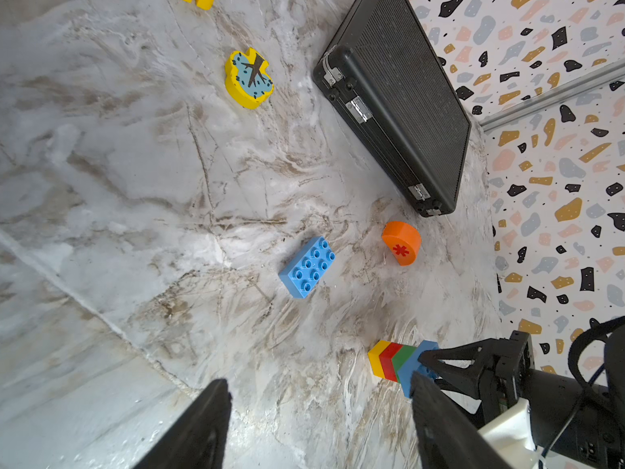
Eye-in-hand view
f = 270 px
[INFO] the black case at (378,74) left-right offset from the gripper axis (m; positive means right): +0.073
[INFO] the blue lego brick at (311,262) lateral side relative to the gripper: left
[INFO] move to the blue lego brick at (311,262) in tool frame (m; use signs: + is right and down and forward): [-0.011, +0.067, +0.184]
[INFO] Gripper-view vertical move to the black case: up
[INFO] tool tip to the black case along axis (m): 0.331
